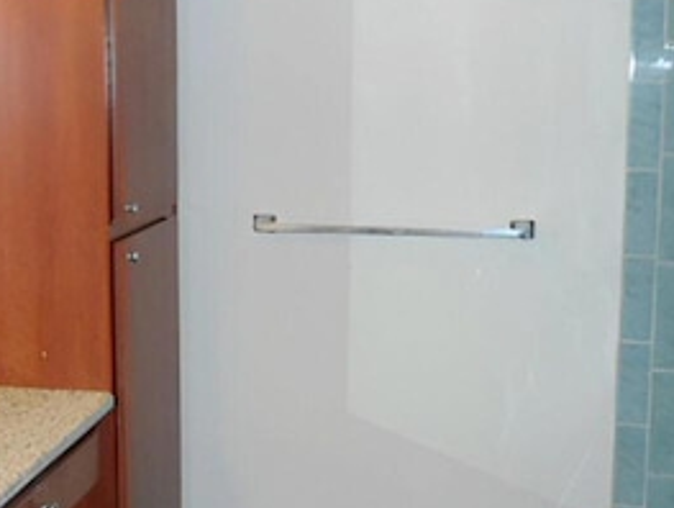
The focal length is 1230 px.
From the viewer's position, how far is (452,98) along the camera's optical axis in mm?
2923

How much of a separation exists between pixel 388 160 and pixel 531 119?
0.34 meters

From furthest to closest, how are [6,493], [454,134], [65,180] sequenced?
1. [454,134]
2. [65,180]
3. [6,493]

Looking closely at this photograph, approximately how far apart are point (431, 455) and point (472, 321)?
35 centimetres

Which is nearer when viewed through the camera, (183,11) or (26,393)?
(26,393)

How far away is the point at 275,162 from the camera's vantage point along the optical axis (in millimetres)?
3001

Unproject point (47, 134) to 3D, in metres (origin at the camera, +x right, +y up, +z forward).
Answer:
(-0.59, 0.24, 2.44)

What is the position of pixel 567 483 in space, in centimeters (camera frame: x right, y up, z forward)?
(54, -55, 301)

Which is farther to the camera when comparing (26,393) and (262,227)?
(262,227)

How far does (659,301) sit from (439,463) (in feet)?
2.11

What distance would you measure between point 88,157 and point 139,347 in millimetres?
464

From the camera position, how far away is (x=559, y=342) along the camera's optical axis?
9.73 ft

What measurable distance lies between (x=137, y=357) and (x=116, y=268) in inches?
9.5

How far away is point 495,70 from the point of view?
9.50ft

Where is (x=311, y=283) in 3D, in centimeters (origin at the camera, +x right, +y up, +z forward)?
(-7, -7, 303)

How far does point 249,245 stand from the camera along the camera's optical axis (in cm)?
304

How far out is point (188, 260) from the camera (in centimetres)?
305

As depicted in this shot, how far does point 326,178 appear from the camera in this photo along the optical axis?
2991 millimetres

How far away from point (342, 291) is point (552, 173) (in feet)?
1.85

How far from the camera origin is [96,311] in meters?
2.49

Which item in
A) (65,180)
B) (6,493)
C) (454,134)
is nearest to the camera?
(6,493)

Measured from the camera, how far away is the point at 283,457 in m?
3.11

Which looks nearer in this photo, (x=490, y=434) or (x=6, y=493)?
(x=6, y=493)
